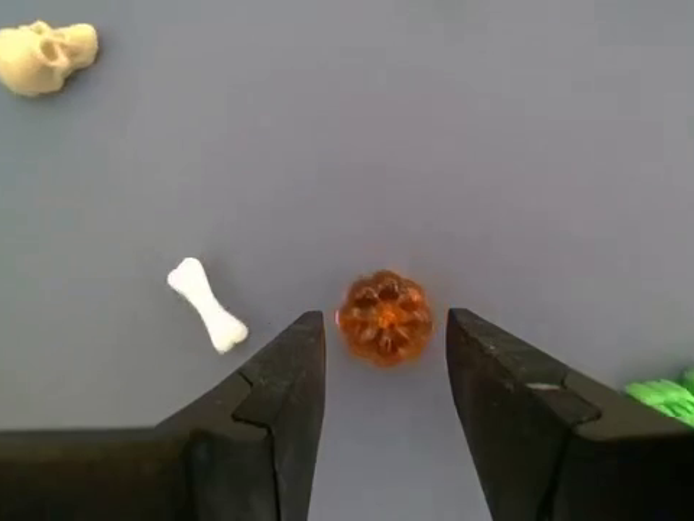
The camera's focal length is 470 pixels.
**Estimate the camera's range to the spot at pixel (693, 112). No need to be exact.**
122 mm

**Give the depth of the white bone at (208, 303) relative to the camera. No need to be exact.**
119 mm

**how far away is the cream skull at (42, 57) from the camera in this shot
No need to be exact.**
111 mm

